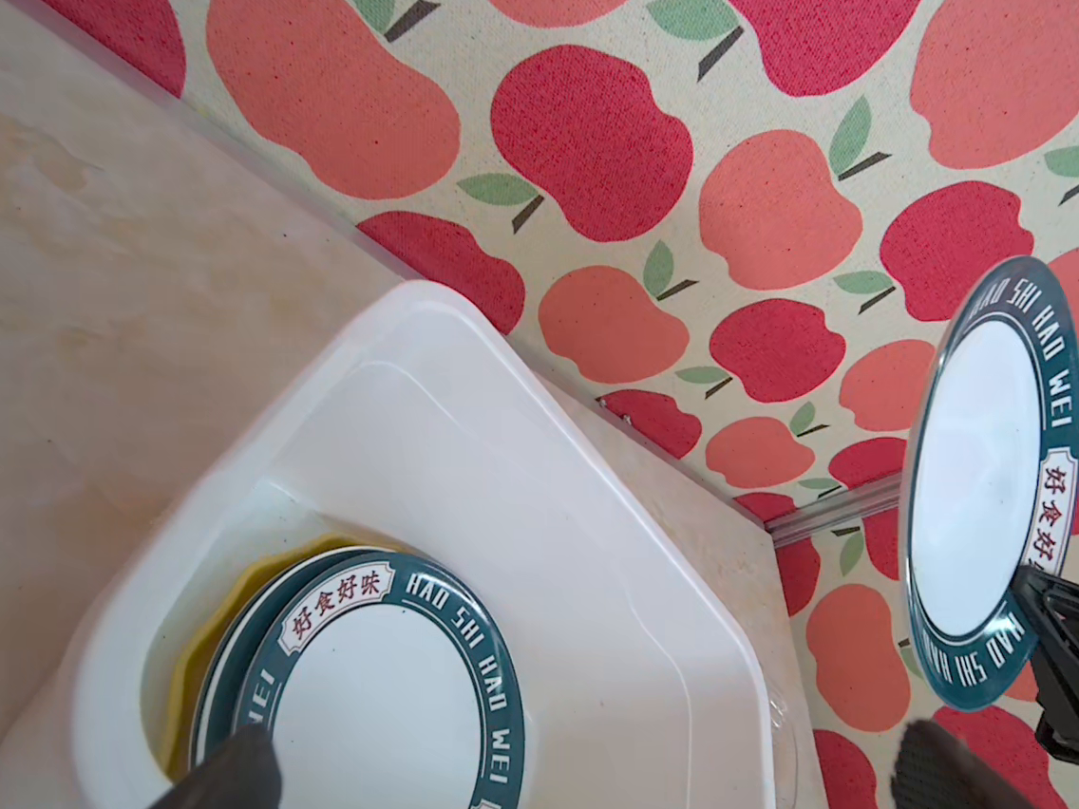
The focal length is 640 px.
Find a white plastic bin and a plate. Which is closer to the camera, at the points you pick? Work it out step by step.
White plastic bin: pixel (417, 440), depth ≈ 35.8 cm
Plate: pixel (993, 467), depth ≈ 32.3 cm
Comparison: 32.3 < 35.8
Closer: plate
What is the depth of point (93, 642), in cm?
15.4
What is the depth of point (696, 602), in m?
0.396
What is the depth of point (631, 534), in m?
0.375
